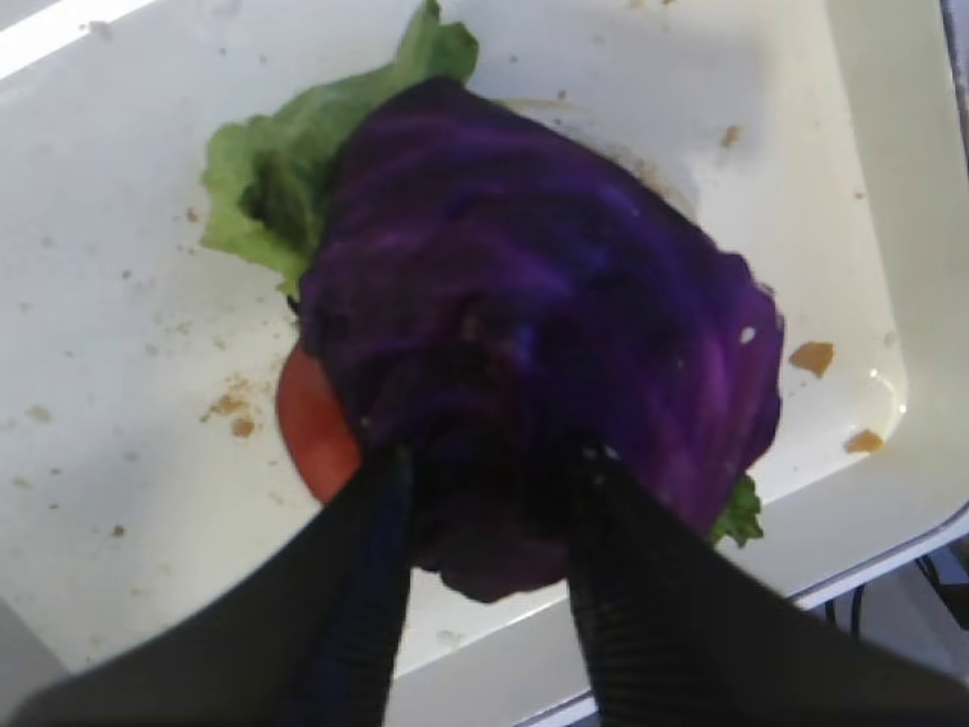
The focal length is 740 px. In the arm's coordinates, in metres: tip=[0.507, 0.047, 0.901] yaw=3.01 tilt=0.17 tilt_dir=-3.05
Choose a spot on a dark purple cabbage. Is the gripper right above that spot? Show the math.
Dark purple cabbage: at (509, 306)
Going straight down, the gripper lands at: (492, 500)
Gap right in the image ≈ 0.003 m
Gap up in the image ≈ 0.034 m
Image right, in the arm's axes = (cos(yaw), sin(yaw)) = (cos(3.01), sin(3.01)) = (-0.991, 0.131)
Image up, in the arm's axes = (-sin(yaw), cos(yaw)) = (-0.131, -0.991)
Move = gap right × image right + gap up × image up = 0.003 × (-0.991, 0.131) + 0.034 × (-0.131, -0.991) = (-0.007, -0.033) m
Goal = tip + move = (0.507, 0.047) + (-0.007, -0.033) = (0.500, 0.014) m
Distance to move = √((-0.007)² + (-0.033)²) = 0.034 m
Lined up (within 0.02 m)? 0.034 ≥ 0.02, so no
